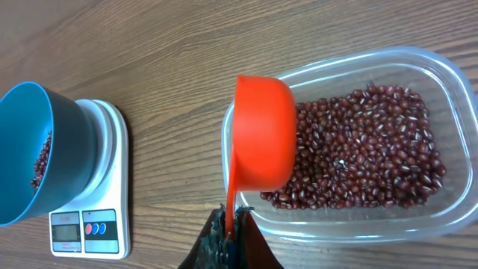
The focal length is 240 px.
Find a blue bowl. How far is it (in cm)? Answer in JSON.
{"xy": [39, 112], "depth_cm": 33.8}
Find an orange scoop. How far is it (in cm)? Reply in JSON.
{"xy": [263, 152], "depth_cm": 10.6}
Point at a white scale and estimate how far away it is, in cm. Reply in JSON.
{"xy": [88, 223], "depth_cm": 32.5}
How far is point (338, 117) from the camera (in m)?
0.202
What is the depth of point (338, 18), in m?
0.245
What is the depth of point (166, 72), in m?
0.337
